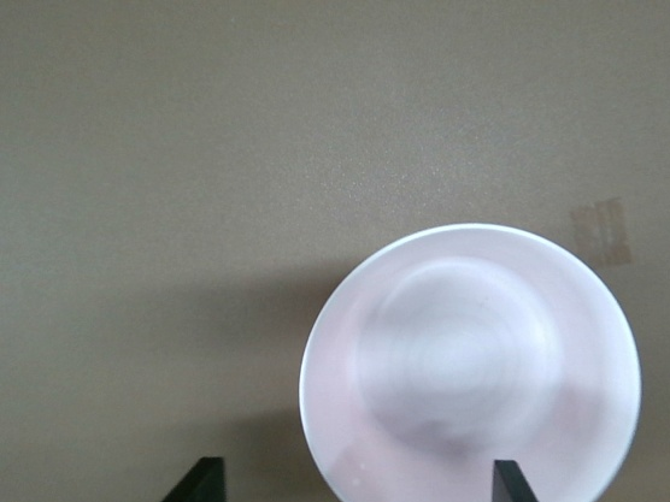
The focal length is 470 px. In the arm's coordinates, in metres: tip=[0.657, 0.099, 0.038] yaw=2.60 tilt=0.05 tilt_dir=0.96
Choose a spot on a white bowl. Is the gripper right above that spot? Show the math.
White bowl: at (472, 346)
Where the gripper would land: (365, 425)
Offset right in the image ~ 0.047 m
Offset up in the image ~ 0.032 m
Image right, in the arm's axes = (cos(yaw), sin(yaw)) = (cos(2.60), sin(2.60)) = (-0.857, 0.516)
Image up, in the arm's axes = (-sin(yaw), cos(yaw)) = (-0.516, -0.857)
Move = offset right * image right + offset up * image up = 0.047 * (-0.857, 0.516) + 0.032 * (-0.516, -0.857) = (-0.057, -0.003) m
Target = tip + move = (0.657, 0.099) + (-0.057, -0.003) = (0.600, 0.096) m
Length of the move = sqrt((-0.057)**2 + (-0.003)**2) = 0.057 m
Lined up (within 0.02 m)? 0.057 >= 0.02, so no
